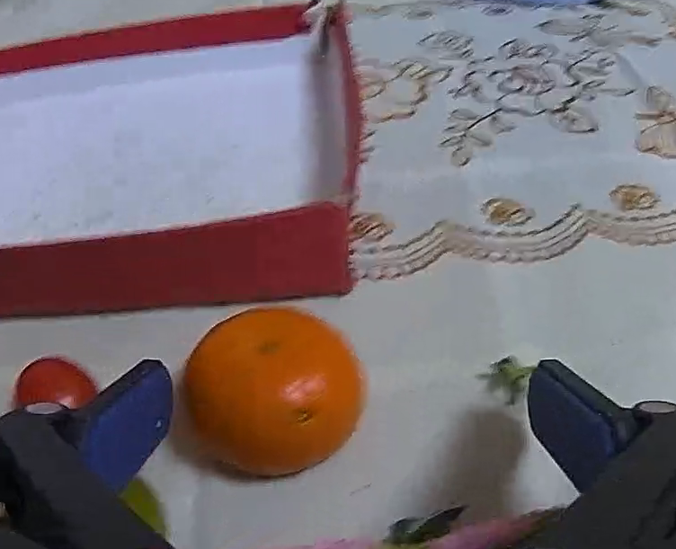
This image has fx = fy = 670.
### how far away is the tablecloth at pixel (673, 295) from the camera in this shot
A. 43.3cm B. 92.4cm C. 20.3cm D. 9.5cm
C

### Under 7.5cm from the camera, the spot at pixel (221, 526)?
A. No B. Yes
A

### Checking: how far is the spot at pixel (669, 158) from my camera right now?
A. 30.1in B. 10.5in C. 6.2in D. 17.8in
B

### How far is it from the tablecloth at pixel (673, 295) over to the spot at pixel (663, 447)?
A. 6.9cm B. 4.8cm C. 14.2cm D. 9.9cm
C

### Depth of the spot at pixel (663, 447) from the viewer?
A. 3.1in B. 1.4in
A

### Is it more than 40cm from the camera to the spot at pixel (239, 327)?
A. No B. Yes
A

